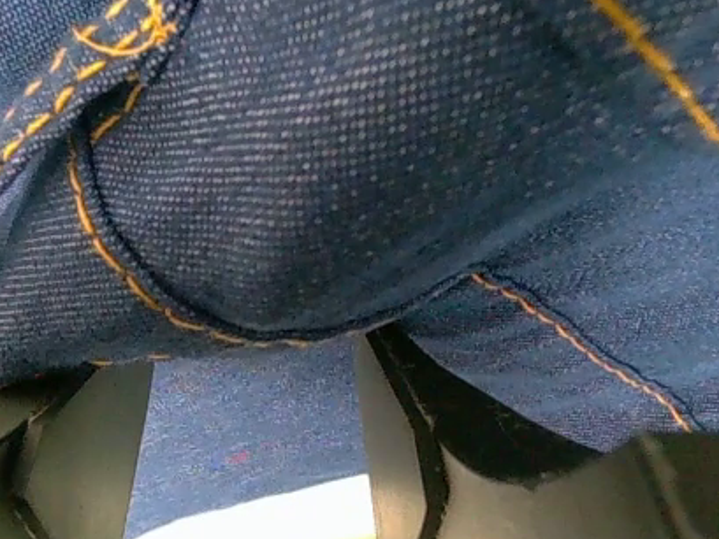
| line length point (512,385) to point (34,122) (centimeters) | 11 |
| line length point (32,285) to point (334,71) (centimeters) | 5 |
| line length point (565,230) to point (76,260) (centimeters) | 8 |
| lens-to-point (565,230) distance (centimeters) | 12 |
| point (653,404) or point (76,260) farther away | point (653,404) |
| more distant of point (512,385) / point (334,71) | point (512,385) |
| depth at point (34,122) (centimeters) | 8 |
| point (32,285) depth from viewpoint (centimeters) | 9 |
